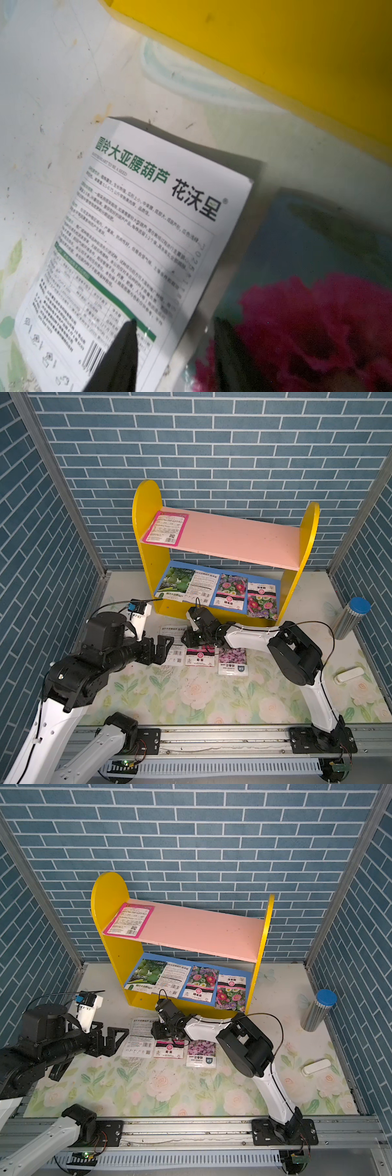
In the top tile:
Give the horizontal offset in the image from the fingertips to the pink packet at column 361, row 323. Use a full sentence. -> For the fingers to line up with the pink packet at column 361, row 323, the hand should shift 2.7 in right.
